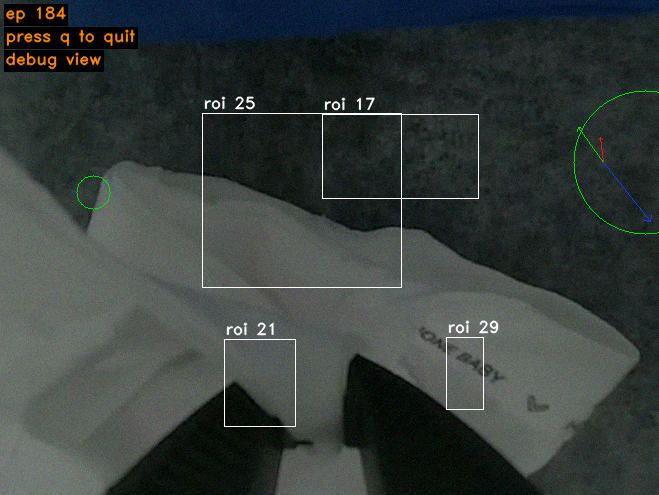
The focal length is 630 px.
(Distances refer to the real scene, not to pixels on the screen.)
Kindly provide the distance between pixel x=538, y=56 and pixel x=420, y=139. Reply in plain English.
Taking depth into account, pixel x=538, y=56 and pixel x=420, y=139 are 3.3 cm apart.
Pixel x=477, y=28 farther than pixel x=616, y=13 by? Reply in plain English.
From the camera, pixel x=477, y=28 is more distant than pixel x=616, y=13 by 2.6 cm.
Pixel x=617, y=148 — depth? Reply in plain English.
The camera depth at pixel x=617, y=148 is 15.0 cm.
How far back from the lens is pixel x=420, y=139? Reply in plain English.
Seen from the camera, pixel x=420, y=139 lies at a depth of 15.4 cm.
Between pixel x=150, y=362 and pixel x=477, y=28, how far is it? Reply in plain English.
Pixel x=150, y=362 lies at a distance from pixel x=477, y=28 of about 11.0 cm.
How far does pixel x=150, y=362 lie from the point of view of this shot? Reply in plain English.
The depth of pixel x=150, y=362 is 15.0 cm.
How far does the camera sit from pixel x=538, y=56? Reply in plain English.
Measured from the camera, pixel x=538, y=56 is 14.7 cm away.
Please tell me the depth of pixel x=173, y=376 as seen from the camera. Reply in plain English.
From the viewpoint of this photo, pixel x=173, y=376 is 15.1 cm away.
